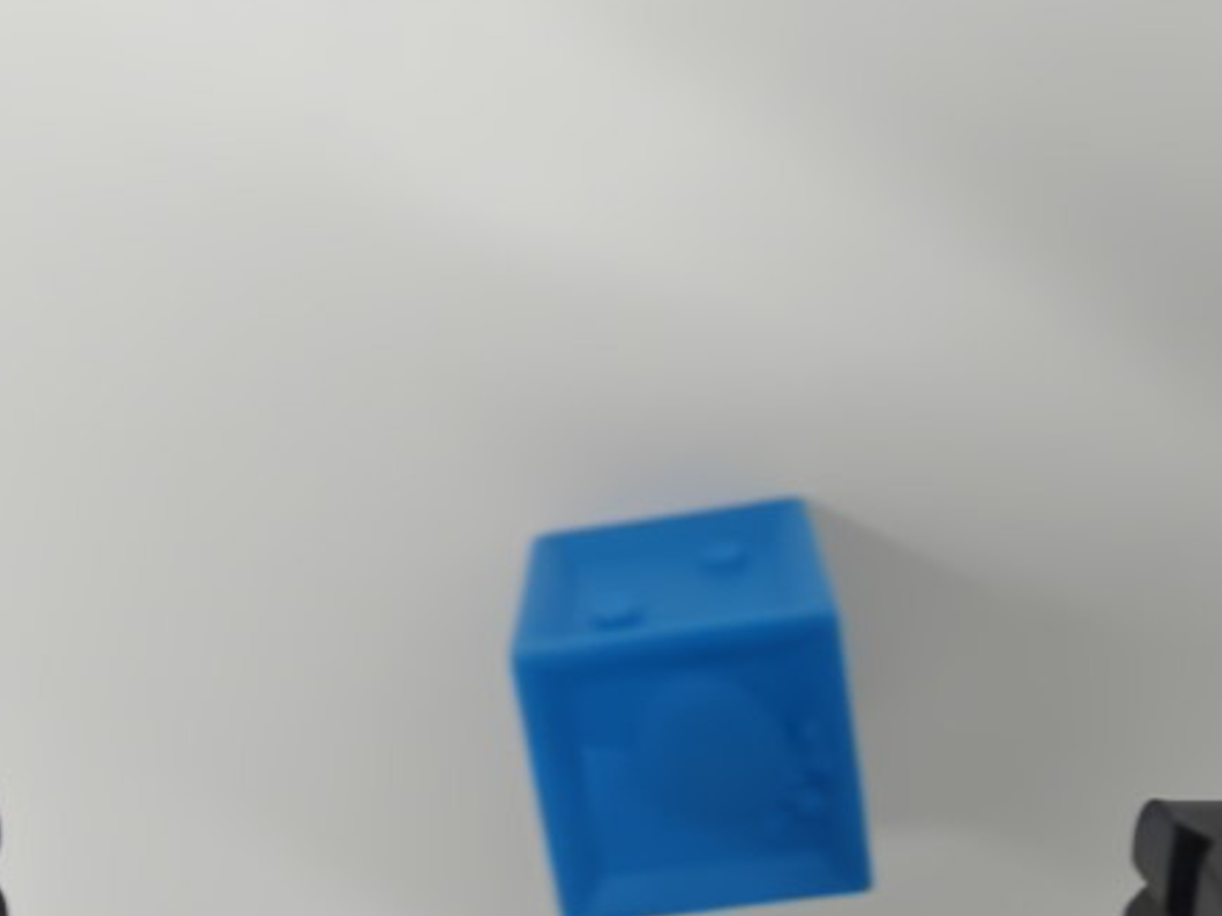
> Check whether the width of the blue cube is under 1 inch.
Nope.
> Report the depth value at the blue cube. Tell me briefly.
About 9.2 inches.
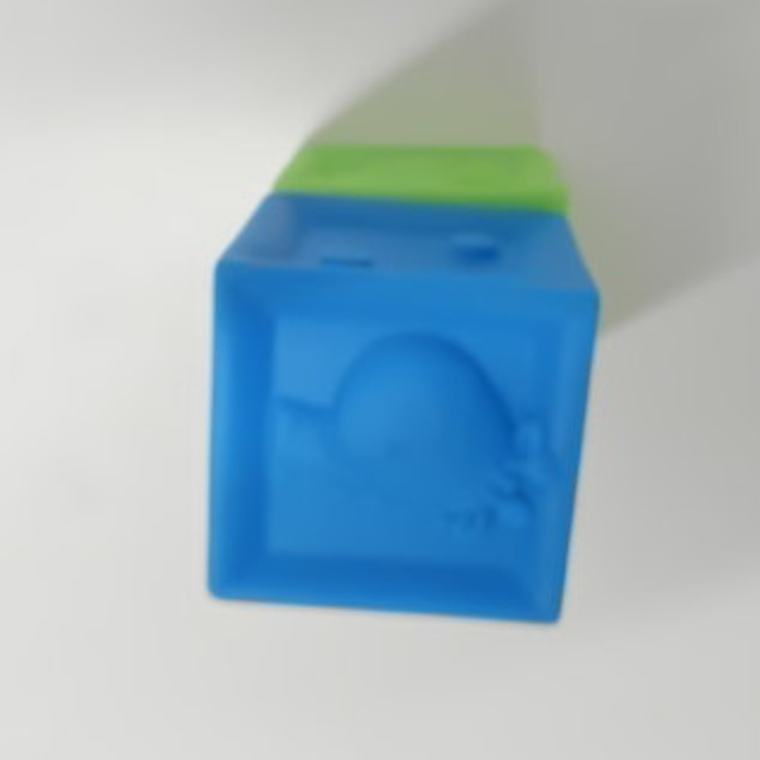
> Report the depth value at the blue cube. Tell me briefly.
About 6.8 inches.
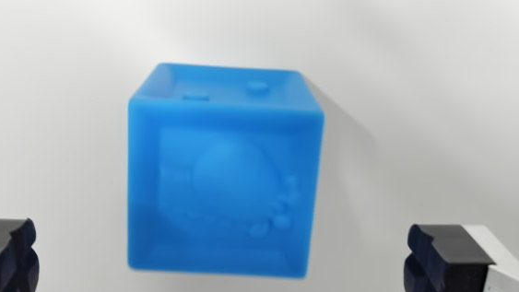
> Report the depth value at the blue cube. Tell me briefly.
About 5.2 inches.
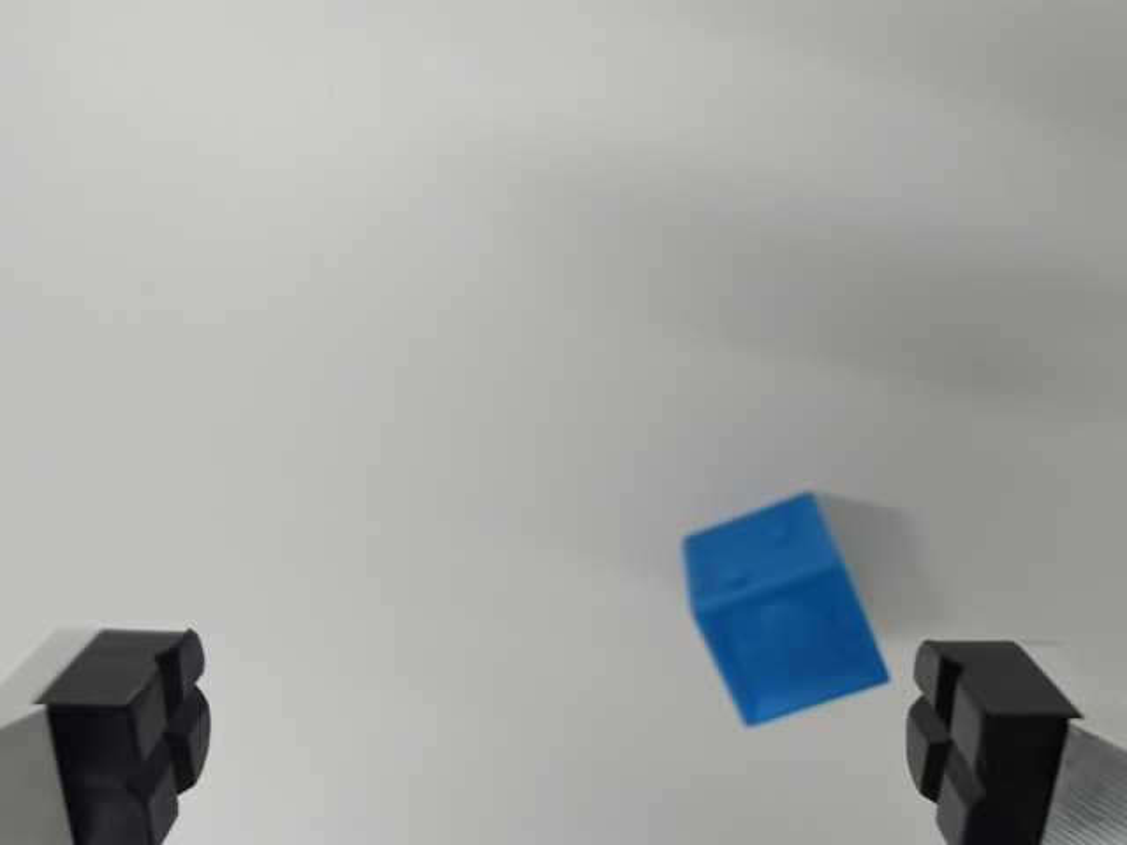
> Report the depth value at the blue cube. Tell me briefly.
About 12.1 inches.
